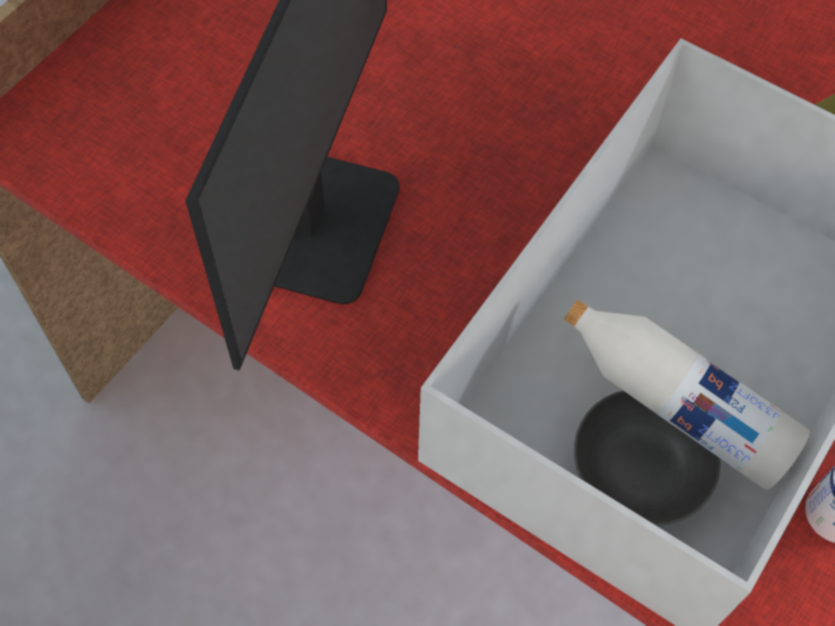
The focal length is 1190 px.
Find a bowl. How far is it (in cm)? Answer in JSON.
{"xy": [644, 461], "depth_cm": 149.5}
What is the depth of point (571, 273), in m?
1.626
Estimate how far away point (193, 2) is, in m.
1.849
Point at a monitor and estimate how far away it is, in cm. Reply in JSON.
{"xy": [284, 169], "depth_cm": 137.2}
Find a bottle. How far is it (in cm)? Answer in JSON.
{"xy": [691, 393], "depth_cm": 139.2}
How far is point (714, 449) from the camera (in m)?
1.408
